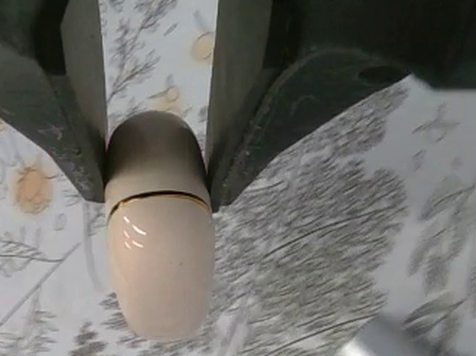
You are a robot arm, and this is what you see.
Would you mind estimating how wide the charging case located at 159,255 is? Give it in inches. 0.8 inches.
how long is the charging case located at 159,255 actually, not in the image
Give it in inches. 2.0 inches.
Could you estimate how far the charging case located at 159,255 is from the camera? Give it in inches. 4.8 inches.
